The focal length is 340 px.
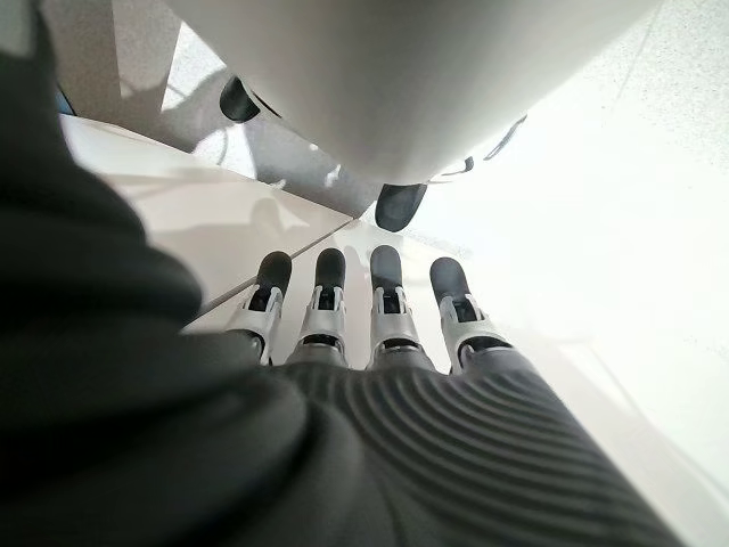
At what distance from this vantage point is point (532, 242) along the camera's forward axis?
0.529 m

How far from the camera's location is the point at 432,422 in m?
0.065

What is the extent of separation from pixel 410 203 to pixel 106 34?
0.578m

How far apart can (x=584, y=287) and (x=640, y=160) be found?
19.6cm

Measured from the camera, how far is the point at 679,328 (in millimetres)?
502

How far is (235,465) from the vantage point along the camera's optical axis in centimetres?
5.0

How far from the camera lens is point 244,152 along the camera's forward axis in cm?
57.1

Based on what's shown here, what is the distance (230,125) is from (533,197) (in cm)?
49.8

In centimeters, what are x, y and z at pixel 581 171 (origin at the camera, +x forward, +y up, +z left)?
(49.8, 15.5, -36.3)

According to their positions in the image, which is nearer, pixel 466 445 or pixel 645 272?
pixel 466 445

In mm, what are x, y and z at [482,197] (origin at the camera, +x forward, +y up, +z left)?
(534, 125, -232)

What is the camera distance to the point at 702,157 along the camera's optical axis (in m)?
0.462

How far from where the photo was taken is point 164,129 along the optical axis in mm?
583

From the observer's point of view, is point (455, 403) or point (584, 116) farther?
point (584, 116)

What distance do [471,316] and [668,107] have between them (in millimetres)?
608

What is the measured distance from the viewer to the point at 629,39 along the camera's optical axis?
456 mm

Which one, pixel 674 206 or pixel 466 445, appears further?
pixel 674 206

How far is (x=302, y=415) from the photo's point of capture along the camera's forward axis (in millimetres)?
61

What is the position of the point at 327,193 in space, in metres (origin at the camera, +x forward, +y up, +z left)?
(0.563, 0.139, 0.012)

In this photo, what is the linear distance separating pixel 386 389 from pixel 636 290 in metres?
0.622
